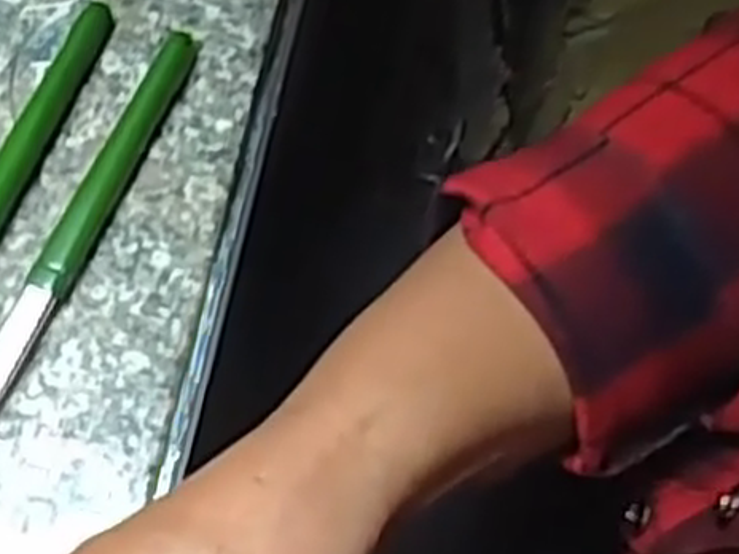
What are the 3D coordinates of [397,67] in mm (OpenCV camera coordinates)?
(20, -162, 961)

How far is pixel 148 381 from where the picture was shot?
0.361 meters

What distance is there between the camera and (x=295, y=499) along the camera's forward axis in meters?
0.280

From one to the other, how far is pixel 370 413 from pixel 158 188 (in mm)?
126

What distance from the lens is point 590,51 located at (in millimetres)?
1180

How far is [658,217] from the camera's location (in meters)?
0.342

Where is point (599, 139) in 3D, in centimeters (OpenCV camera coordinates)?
(6.4, -3.9, 35.9)

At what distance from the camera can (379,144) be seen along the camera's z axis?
38.10 inches

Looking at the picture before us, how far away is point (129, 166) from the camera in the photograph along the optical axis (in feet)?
1.265

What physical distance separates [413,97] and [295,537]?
726 millimetres

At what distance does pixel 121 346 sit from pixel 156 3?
4.96 inches

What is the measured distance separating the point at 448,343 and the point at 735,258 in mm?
92

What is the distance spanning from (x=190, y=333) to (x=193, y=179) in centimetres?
5.2

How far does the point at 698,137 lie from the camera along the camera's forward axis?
0.354 meters

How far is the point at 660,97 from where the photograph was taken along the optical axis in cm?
36.6

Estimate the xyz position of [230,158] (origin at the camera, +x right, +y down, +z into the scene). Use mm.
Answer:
(-45, -38, 395)

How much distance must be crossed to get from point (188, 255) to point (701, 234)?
0.149 metres

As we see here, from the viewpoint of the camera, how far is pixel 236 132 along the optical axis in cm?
39.9
